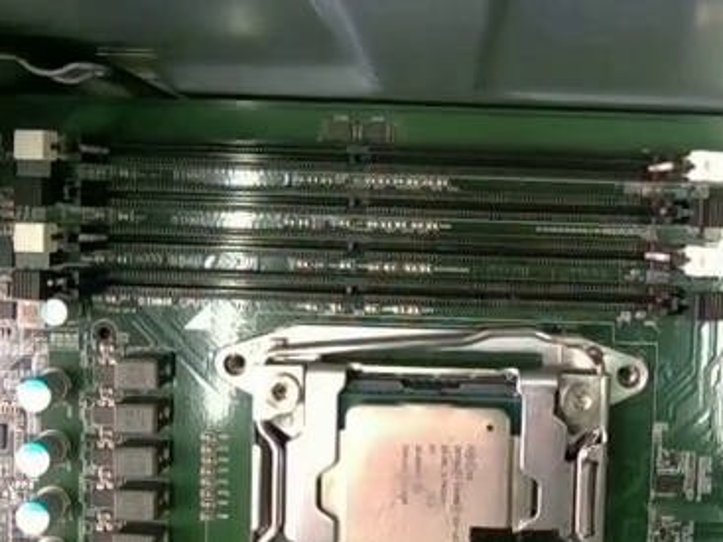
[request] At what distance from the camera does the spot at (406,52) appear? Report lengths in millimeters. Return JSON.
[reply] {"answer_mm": 133}
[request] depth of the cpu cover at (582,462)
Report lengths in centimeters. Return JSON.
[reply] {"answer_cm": 17.9}
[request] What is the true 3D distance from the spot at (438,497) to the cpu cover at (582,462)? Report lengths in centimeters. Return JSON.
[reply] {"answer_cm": 3.4}
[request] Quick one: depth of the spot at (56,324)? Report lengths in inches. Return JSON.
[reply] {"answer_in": 7.4}
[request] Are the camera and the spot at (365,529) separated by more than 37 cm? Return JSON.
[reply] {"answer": false}
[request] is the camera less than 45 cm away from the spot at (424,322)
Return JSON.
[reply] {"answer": true}
